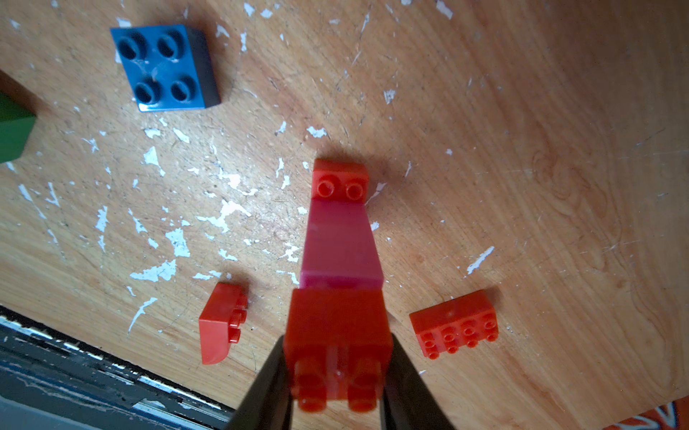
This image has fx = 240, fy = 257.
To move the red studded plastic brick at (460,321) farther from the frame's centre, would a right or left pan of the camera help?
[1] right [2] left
[2]
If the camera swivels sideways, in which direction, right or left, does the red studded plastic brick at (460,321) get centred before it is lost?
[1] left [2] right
[2]
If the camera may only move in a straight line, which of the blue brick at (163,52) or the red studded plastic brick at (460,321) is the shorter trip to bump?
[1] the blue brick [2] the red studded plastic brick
[1]
